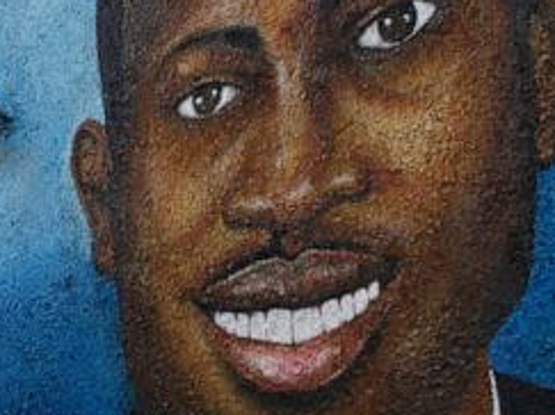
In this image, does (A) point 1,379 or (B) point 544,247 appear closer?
(B) point 544,247

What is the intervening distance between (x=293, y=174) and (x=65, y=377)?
1.84 meters

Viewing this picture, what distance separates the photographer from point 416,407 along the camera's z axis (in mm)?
4891

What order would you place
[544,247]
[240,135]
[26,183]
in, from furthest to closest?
[26,183] > [240,135] > [544,247]

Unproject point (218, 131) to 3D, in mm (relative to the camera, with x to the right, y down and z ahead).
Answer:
(-286, -368, 5775)

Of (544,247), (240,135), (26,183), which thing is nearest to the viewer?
(544,247)

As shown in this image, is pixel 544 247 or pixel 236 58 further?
pixel 236 58

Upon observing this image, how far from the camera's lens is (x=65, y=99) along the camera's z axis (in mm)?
6603

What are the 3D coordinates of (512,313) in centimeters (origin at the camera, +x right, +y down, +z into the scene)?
(89, 40, 468)

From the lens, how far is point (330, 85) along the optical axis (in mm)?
5342

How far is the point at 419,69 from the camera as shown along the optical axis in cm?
511

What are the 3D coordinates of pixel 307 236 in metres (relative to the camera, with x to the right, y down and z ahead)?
(0.13, 0.12, 5.32)

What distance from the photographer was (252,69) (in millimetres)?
5652

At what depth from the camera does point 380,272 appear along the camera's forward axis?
509cm

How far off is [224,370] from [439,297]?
1205 millimetres

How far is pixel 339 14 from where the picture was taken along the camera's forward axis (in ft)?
17.7

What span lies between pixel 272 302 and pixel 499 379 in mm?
1184

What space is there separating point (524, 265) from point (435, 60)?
96 centimetres

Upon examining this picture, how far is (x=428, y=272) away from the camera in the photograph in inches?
194

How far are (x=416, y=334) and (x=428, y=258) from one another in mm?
307

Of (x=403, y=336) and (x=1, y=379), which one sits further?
(x=1, y=379)

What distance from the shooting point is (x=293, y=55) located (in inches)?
216

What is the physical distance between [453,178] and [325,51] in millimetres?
899
